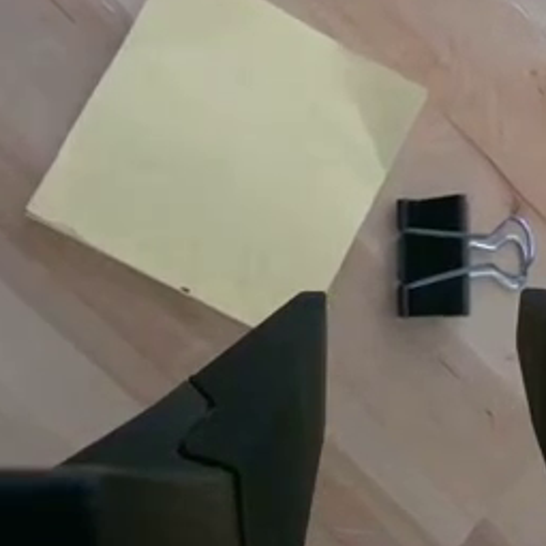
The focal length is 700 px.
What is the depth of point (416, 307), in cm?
18.9
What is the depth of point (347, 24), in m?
0.20
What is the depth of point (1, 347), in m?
0.17
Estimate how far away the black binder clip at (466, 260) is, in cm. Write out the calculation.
Real size ≈ 3.1 cm
Endpoints: (465, 197), (467, 313)
Apparent size = √((467 - 465)² + (313 - 197)²) = 116 px
Distance = focal length × real size / apparent size = 700 × 3.1 / 116 = 18.7 cm
